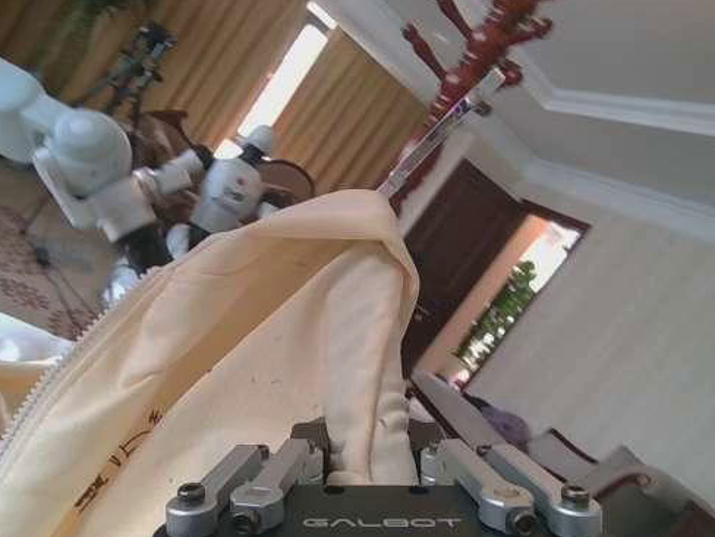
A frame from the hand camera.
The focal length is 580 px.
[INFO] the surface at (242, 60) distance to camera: 4.84m.
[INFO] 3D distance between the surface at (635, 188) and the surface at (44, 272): 4.18m.
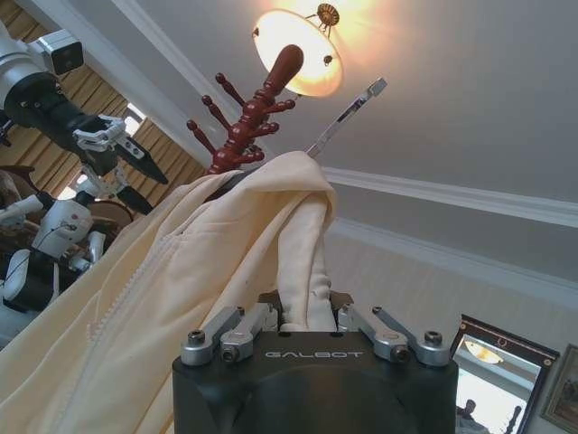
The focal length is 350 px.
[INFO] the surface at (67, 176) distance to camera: 4.38m.
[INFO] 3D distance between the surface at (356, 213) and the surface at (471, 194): 1.63m.
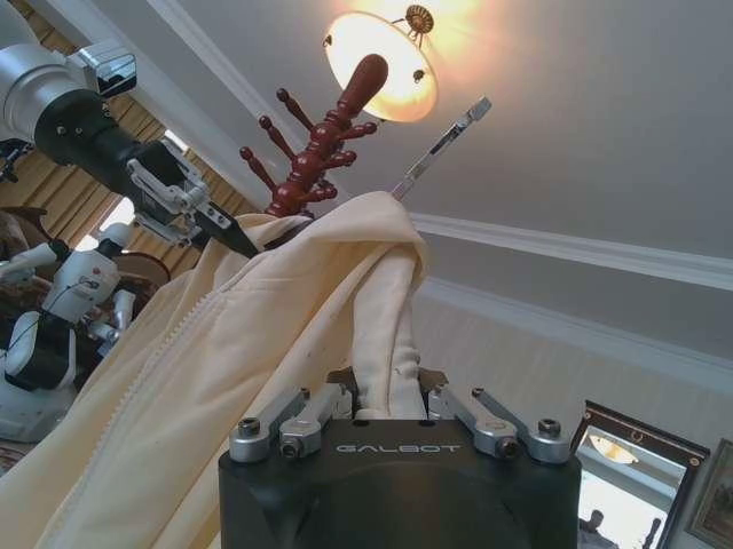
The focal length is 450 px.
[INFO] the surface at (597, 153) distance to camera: 2.17m.
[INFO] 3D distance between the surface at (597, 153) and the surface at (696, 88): 0.55m.
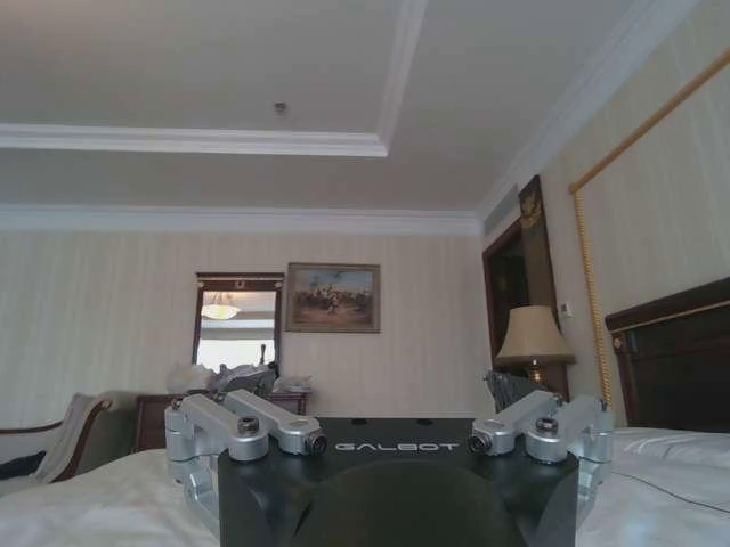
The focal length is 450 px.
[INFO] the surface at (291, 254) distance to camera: 3.99m.
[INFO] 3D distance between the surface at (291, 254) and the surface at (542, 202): 2.12m.
